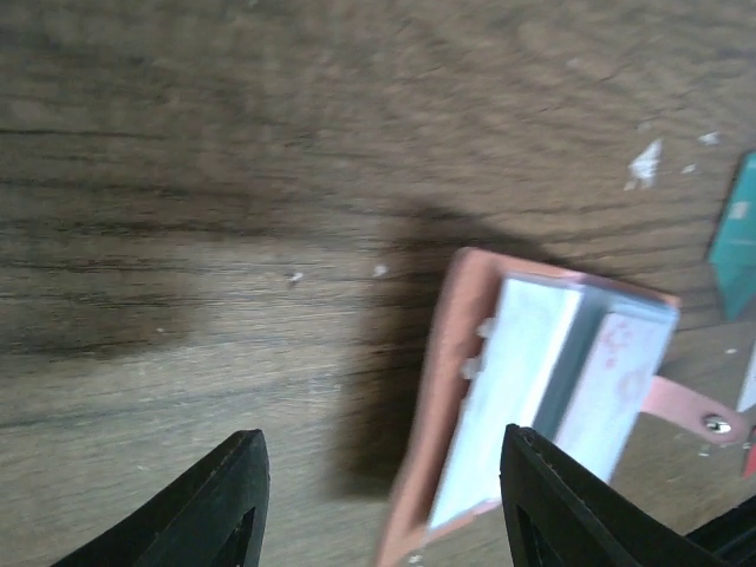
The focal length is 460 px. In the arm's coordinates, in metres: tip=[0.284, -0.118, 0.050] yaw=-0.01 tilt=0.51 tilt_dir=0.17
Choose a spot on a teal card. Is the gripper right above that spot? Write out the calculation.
Teal card: pixel (734, 248)
Going straight down, the gripper lands at: (306, 359)
Error right in the image ≈ 0.232 m
Error up in the image ≈ 0.001 m
Image right, in the arm's axes = (cos(yaw), sin(yaw)) = (cos(-0.01), sin(-0.01)) = (1.000, -0.010)
Image up, in the arm's axes = (-sin(yaw), cos(yaw)) = (0.010, 1.000)
Move = error right × image right + error up × image up = 0.232 × (1.000, -0.010) + 0.001 × (0.010, 1.000) = (0.232, -0.001) m
Target = tip + move = (0.284, -0.118) + (0.232, -0.001) = (0.516, -0.119) m
Length of the move = √(0.232² + (-0.001)²) = 0.232 m
Lined up (within 0.02 m)? 0.232 ≥ 0.02, so no
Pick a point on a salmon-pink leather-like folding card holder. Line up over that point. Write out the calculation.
Salmon-pink leather-like folding card holder: pixel (549, 349)
Going straight down, the gripper lands at: (306, 359)
Error right in the image ≈ 0.081 m
Error up in the image ≈ -0.010 m, after correcting for the viewing angle (in raw pixels, the point is above the landing spot)
Image right, in the arm's axes = (cos(yaw), sin(yaw)) = (cos(-0.01), sin(-0.01)) = (1.000, -0.010)
Image up, in the arm's axes = (-sin(yaw), cos(yaw)) = (0.010, 1.000)
Move = error right × image right + error up × image up = 0.081 × (1.000, -0.010) + (-0.010) × (0.010, 1.000) = (0.081, -0.011) m
Target = tip + move = (0.284, -0.118) + (0.081, -0.011) = (0.365, -0.129) m
Length of the move = √(0.081² + (-0.011)²) = 0.082 m
Lined up before the move (within 0.02 m)? 0.082 ≥ 0.02, so no
